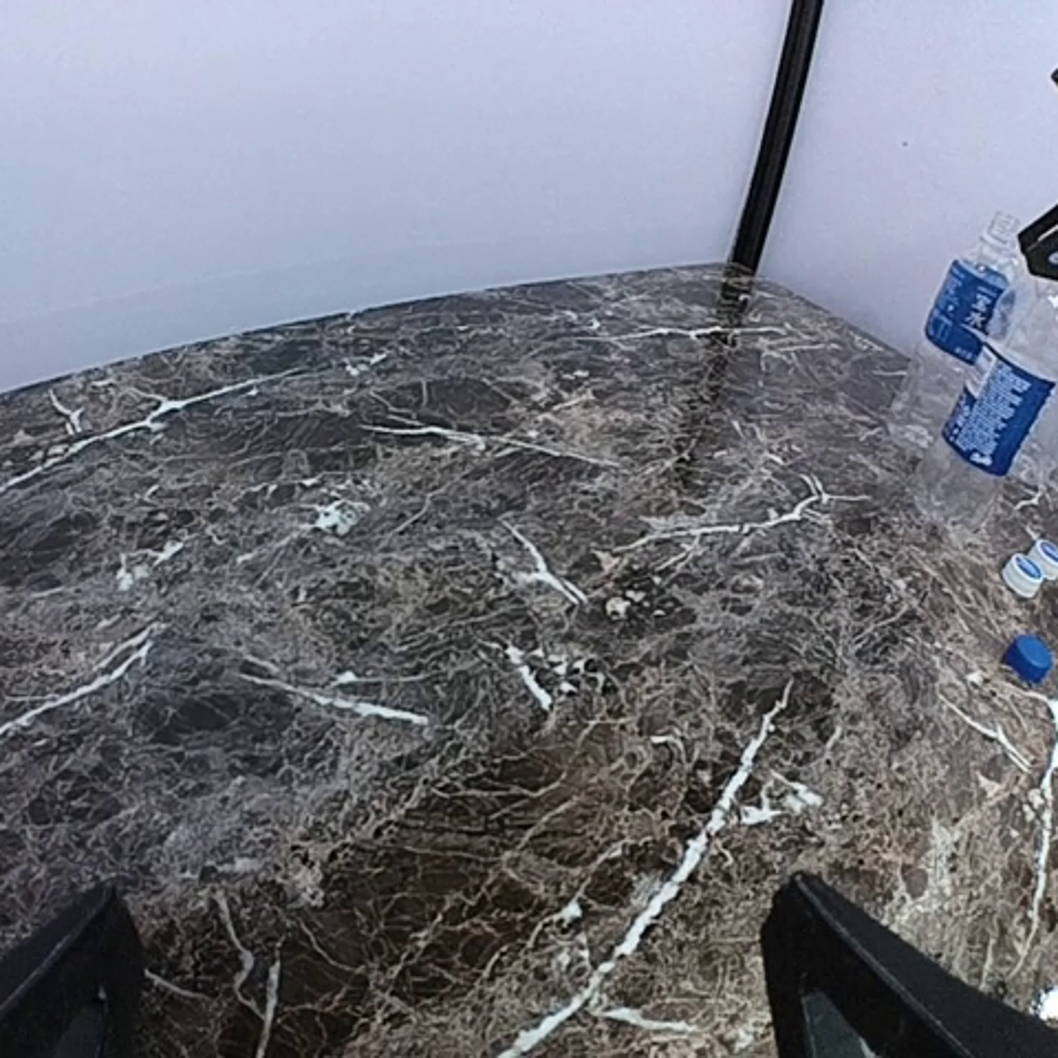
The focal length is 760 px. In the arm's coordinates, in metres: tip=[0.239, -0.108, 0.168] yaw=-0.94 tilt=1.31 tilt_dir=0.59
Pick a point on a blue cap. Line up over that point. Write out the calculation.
Blue cap: pixel (1026, 655)
Where the gripper would land: below the picture
Gap right in the picture: about 0.372 m
Gap up in the picture: about 0.194 m
Picture right, in the arm's axes = (cos(yaw), sin(yaw)) = (cos(-0.94), sin(-0.94)) = (0.590, -0.808)
Picture up, in the arm's axes = (-sin(yaw), cos(yaw)) = (0.808, 0.590)
Move = gap right * picture right + gap up * picture up = 0.372 * (0.590, -0.808) + 0.194 * (0.808, 0.590) = (0.376, -0.186) m
Goal = tip + move = (0.239, -0.108) + (0.376, -0.186) = (0.615, -0.294) m
Length of the move = sqrt(0.376^2 + (-0.186)^2) = 0.419 m
Already lined up (within 0.02 m)? 0.419 >= 0.02, so no
